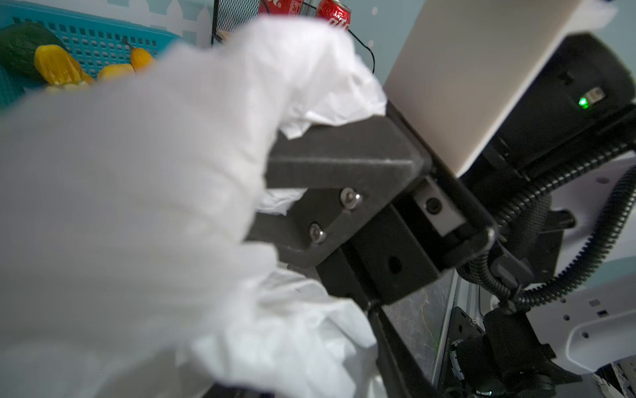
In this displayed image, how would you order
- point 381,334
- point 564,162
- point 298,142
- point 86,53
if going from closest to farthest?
point 298,142, point 381,334, point 564,162, point 86,53

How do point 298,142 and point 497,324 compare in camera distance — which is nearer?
point 298,142

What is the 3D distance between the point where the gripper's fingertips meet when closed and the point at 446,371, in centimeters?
38.7

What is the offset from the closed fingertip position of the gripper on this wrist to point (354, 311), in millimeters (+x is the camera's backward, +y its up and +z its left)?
(26, 17, -11)

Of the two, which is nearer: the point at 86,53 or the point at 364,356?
the point at 364,356

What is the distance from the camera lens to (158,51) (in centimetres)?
43.2

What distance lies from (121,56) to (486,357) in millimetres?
746

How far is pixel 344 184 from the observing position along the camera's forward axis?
0.063 m

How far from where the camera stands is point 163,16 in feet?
1.432

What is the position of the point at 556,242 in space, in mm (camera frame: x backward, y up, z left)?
(-150, -32, -158)

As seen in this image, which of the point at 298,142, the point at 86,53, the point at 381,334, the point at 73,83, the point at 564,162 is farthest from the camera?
the point at 86,53

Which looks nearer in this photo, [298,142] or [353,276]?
[298,142]

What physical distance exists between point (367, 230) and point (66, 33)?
0.540m

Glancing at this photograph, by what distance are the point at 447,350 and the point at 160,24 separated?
774 millimetres

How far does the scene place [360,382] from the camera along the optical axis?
0.213 ft

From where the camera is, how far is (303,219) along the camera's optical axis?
8.6 cm

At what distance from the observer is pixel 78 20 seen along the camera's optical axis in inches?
13.50

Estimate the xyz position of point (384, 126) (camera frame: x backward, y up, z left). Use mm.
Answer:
(-68, 19, -19)

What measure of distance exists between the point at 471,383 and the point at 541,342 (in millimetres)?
125

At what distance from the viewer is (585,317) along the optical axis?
0.233 metres

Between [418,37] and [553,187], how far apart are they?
0.106 m

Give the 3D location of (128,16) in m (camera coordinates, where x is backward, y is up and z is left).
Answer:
(-0.400, 0.297, 0.350)

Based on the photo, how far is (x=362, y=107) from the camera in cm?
6.2

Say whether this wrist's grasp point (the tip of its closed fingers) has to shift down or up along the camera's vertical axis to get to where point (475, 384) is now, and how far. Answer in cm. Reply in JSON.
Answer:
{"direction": "down", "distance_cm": 20.8}

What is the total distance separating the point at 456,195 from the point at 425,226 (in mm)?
15

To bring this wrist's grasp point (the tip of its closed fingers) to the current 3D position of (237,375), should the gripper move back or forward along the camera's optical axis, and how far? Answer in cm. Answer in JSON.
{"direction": "back", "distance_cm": 4.6}

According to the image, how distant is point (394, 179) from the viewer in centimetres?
6.7
